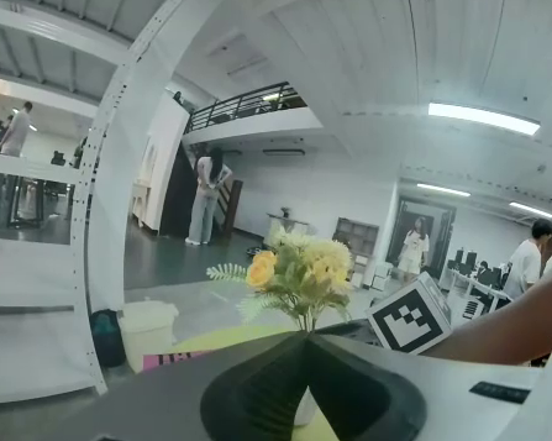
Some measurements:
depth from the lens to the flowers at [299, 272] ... 24 centimeters
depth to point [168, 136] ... 305 centimeters
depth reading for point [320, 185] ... 417 centimeters
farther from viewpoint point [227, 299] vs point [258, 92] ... point [258, 92]
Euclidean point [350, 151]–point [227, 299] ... 352 centimeters
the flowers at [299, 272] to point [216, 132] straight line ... 556 centimeters
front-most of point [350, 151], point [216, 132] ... point [350, 151]
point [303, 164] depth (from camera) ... 449 centimeters
